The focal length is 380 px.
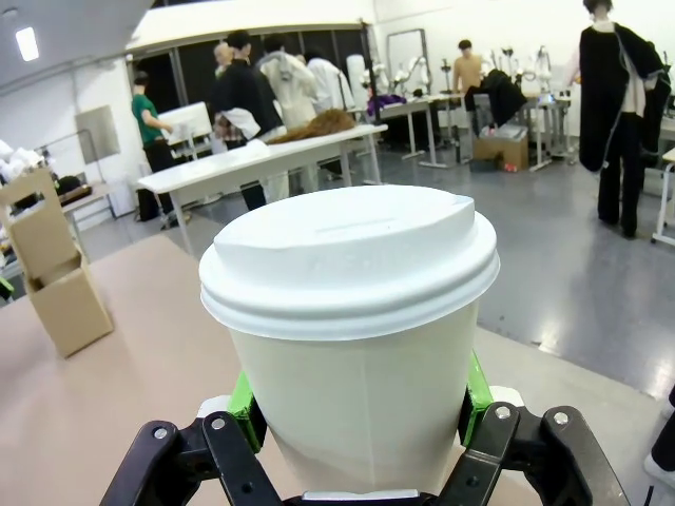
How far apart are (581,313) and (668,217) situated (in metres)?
1.587

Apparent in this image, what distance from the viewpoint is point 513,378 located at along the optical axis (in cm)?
130.7

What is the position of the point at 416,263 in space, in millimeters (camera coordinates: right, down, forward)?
(16, 0, 76)

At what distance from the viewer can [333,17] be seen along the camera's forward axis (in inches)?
265.05

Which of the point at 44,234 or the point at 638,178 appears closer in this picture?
the point at 44,234

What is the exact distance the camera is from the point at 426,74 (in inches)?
198.11

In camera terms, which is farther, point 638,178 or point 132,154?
point 132,154

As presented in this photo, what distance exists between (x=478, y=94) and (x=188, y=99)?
4660 millimetres

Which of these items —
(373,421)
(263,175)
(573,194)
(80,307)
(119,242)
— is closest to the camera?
(373,421)

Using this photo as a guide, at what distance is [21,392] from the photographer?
12.84 inches

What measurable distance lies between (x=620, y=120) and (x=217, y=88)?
2.887 meters

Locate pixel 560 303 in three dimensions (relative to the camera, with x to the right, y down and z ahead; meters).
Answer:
(1.118, 0.209, 1.701)

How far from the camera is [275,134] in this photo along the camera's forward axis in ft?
9.152

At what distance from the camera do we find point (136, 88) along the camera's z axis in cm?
349.1

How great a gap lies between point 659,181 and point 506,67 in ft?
8.819

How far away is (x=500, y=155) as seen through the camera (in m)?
4.064

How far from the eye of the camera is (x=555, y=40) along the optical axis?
3733 mm
